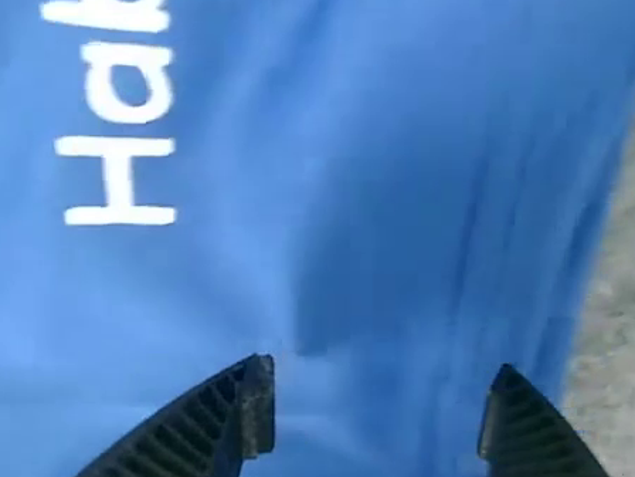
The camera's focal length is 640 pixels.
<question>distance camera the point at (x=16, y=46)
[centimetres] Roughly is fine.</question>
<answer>12</answer>
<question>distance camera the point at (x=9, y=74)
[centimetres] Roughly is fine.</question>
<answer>12</answer>
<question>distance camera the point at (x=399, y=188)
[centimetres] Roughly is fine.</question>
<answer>12</answer>
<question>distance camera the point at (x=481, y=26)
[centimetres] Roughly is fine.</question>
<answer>11</answer>
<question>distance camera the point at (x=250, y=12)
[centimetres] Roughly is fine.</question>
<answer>11</answer>
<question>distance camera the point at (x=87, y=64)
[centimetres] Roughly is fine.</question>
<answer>12</answer>
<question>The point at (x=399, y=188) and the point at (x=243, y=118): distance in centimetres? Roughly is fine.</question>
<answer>3</answer>
